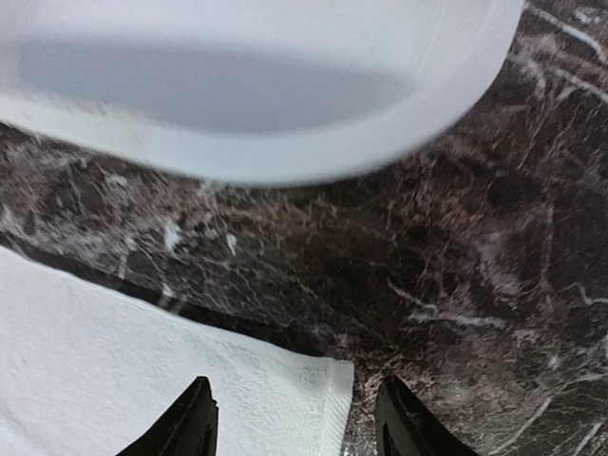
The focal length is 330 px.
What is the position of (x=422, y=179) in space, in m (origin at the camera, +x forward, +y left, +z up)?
(0.134, -0.055, 0.022)

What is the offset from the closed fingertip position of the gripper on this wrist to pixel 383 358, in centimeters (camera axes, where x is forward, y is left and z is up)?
(3.5, -3.7, -0.4)

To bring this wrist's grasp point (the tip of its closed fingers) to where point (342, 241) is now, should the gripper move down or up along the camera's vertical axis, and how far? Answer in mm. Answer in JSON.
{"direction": "up", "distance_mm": 46}

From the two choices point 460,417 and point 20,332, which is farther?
point 20,332

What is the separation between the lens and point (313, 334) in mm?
134

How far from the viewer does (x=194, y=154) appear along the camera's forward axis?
0.06 m

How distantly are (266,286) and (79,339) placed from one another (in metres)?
0.12

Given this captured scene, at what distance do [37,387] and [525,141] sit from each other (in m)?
0.32

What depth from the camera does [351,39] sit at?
0.459ft

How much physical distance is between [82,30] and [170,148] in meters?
0.21

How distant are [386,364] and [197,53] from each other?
0.586 ft

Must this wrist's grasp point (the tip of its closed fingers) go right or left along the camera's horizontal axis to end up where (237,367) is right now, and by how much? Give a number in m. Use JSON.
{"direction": "left", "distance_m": 0.026}

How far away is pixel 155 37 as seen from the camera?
0.16m

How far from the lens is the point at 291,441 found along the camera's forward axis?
5.11 inches

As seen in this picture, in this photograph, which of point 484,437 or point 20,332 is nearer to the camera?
point 484,437

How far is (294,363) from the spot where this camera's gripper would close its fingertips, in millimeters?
41

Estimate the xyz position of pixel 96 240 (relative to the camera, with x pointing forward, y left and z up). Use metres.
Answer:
(0.153, 0.107, -0.007)

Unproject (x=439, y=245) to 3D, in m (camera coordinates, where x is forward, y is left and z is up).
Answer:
(0.130, -0.062, -0.007)

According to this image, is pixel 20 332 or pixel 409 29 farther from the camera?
pixel 20 332

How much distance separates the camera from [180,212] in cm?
14.7

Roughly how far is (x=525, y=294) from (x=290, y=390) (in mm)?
116

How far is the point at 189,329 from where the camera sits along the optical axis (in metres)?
0.14

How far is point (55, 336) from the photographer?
0.15m

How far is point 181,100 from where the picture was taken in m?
0.15

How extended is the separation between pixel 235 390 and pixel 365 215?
0.324ft
